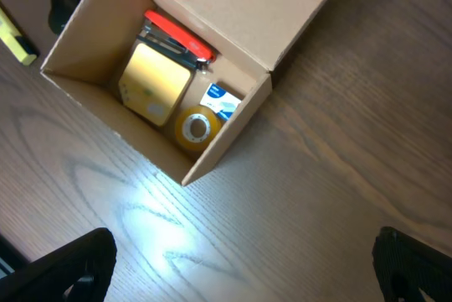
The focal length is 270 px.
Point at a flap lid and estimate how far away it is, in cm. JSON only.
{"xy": [262, 24], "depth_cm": 23.5}
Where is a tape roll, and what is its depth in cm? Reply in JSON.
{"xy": [198, 113], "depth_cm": 33.4}
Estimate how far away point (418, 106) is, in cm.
31.6
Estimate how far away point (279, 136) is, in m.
0.341
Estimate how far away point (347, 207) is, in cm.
33.4
